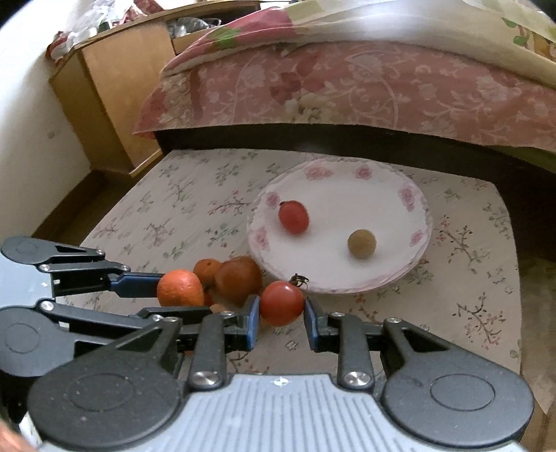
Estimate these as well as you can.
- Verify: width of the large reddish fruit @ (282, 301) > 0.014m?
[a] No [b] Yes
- b
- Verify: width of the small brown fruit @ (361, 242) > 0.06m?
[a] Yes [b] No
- b
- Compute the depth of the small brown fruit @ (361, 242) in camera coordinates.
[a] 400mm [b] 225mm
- b
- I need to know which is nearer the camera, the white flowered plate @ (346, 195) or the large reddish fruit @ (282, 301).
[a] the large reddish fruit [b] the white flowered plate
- a
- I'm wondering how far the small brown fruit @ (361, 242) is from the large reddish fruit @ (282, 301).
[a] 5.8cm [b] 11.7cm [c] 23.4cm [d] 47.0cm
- b
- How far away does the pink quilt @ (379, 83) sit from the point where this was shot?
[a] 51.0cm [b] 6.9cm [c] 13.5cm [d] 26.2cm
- d
